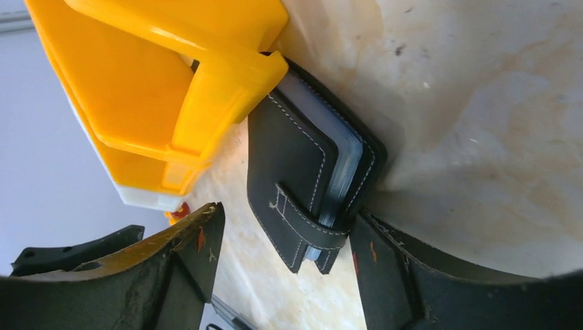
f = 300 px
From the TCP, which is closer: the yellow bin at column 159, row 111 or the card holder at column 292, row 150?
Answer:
card holder
